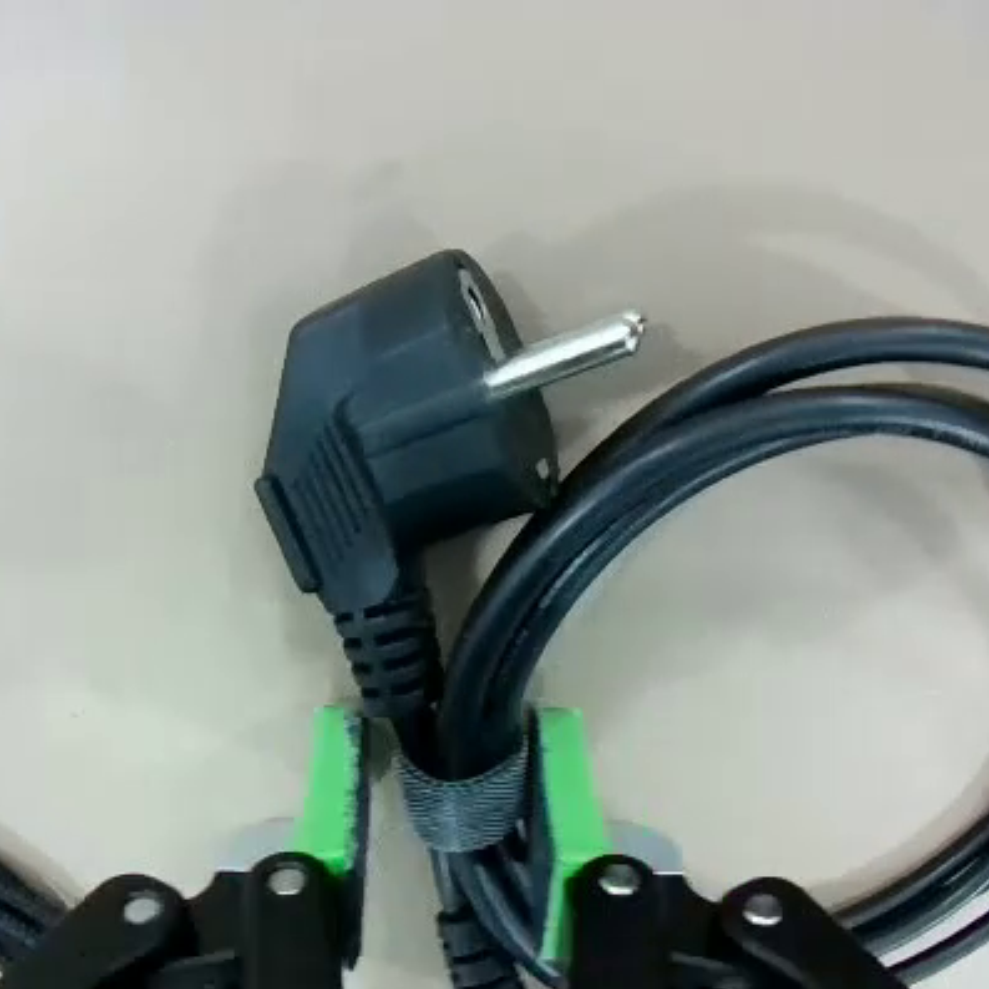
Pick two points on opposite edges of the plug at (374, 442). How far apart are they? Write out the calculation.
Physical size ≈ 3.4 cm
Edges: (279, 388), (507, 517)
Size in pixels = √((507 − 279)² + (517 − 388)²) = 262 px
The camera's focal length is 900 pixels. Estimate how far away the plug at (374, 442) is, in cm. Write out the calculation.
Distance from the camera = focal length × physical size / size in pixels = 900 × 3.4 / 262 = 11.7 cm
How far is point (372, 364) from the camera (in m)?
0.109
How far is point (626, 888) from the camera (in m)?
0.103
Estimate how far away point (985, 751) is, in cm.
16.1
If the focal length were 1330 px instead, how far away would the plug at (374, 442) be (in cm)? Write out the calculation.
Distance from the camera = focal length × physical size / size in pixels = 1330 × 3.4 / 262 = 17.3 cm
